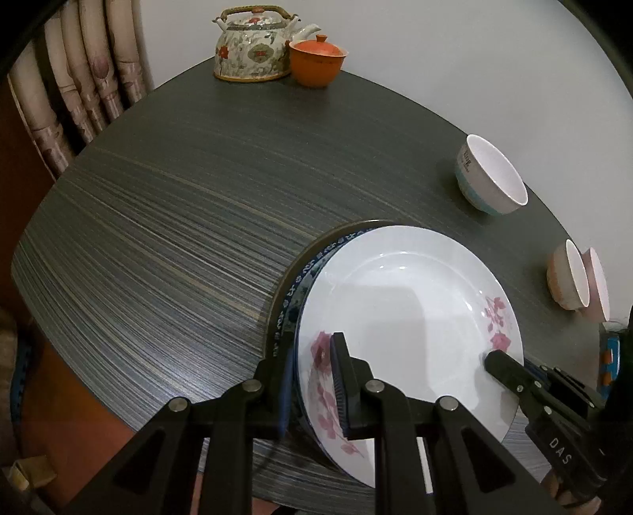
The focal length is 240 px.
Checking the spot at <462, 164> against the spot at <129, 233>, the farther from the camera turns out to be the spot at <462, 164>.
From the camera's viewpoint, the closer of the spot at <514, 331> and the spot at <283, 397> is the spot at <283, 397>.
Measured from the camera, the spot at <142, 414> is 12.1 centimetres away.
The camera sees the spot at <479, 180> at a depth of 21.6 centimetres.
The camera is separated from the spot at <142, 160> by 19.7 centimetres.
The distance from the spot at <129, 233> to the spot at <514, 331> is 33.0 centimetres.
